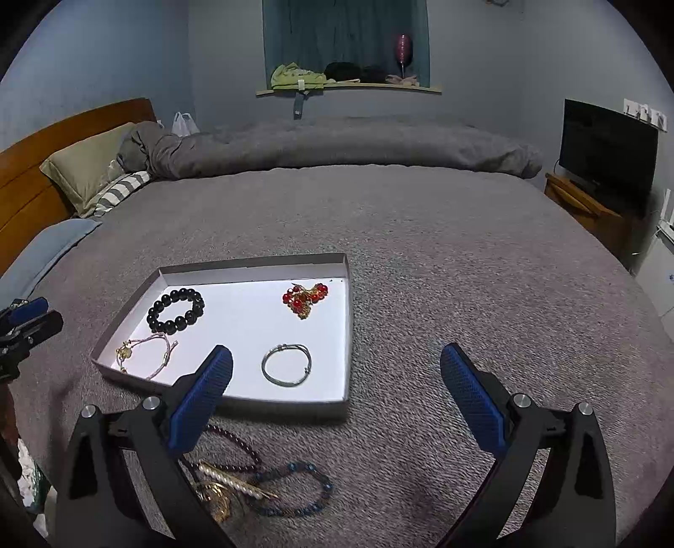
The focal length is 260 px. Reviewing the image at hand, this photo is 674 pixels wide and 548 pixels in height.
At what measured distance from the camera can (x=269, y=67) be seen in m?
1.661

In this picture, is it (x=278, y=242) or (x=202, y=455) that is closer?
(x=202, y=455)

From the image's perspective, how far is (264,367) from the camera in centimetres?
22.6

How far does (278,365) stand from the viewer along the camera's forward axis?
226mm

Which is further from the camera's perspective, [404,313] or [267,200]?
[267,200]

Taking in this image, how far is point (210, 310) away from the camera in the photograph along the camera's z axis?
0.296 metres

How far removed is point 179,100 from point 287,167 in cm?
181.1

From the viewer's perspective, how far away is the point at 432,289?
0.966 ft

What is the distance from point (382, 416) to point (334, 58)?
291.0cm

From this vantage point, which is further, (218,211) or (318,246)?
(218,211)

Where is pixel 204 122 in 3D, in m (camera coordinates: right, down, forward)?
(-1.231, -1.464, 1.930)

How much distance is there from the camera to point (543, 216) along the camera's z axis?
0.445 metres

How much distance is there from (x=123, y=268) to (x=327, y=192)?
488 mm

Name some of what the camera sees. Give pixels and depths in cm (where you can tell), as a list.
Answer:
- silver bangle (287, 363)
- shallow white tray (253, 266): 32.4 cm
- pink cord bracelet (148, 354)
- black bead bracelet (176, 309)

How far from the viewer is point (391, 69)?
1980mm

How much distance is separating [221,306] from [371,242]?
0.237 m

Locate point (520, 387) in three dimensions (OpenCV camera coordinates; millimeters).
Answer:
(170, 101, 176)

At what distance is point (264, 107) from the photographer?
1.879 meters
